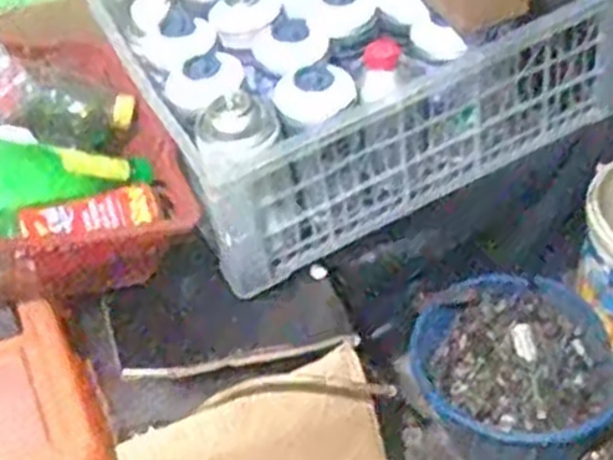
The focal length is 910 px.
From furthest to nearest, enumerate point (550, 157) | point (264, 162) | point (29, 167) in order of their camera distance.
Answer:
point (550, 157) > point (29, 167) > point (264, 162)

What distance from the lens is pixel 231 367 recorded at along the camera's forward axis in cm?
73.6

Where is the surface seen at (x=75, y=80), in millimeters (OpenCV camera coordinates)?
(-198, -129, 800)

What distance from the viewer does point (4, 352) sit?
70.8cm

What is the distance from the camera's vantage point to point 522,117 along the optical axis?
822 mm

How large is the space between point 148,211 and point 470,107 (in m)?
0.288

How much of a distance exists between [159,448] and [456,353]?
0.929 feet

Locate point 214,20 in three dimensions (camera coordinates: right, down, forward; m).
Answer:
(-0.082, -0.187, 0.822)

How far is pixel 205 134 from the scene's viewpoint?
0.699 m

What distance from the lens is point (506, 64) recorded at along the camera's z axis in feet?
2.532

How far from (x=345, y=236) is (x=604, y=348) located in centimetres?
26.7

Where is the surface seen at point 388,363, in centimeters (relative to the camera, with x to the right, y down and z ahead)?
(8.2, 13.3, 91.0)

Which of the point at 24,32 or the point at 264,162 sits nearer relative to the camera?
the point at 264,162

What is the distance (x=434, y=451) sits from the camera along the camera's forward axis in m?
0.860

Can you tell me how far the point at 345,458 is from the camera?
2.521ft

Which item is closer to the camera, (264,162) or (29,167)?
(264,162)

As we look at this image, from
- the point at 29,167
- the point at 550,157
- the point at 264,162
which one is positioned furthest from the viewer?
the point at 550,157

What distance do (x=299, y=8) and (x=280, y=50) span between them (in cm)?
5.1

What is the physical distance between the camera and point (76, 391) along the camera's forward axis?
70.7 centimetres

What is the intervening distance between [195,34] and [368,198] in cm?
20.7

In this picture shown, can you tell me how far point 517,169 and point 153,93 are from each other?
0.343m

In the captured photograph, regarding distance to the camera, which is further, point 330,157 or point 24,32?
point 24,32

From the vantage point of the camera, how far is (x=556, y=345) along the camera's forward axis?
83.4 centimetres
